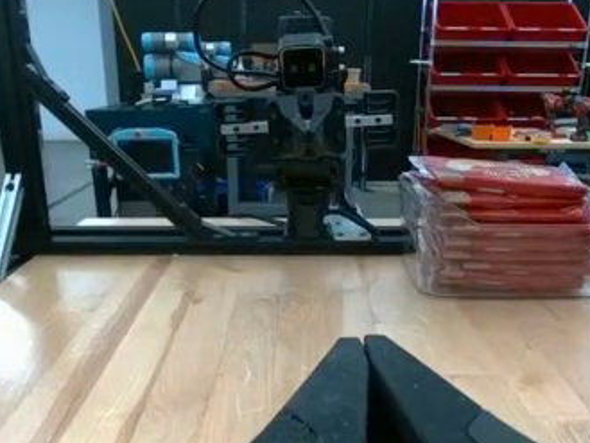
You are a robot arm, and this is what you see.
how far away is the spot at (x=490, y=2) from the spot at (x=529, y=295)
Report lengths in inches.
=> approx 147.0 inches
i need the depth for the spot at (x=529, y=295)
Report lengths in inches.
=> It's roughly 24.1 inches from the lens.
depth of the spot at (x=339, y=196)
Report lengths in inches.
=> Estimated at 31.4 inches.
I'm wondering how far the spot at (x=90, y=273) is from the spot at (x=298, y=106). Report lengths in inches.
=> It comes to 12.9 inches.
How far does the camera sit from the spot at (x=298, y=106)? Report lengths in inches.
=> 22.3 inches or so.
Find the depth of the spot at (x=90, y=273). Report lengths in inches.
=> I'd say 27.2 inches.
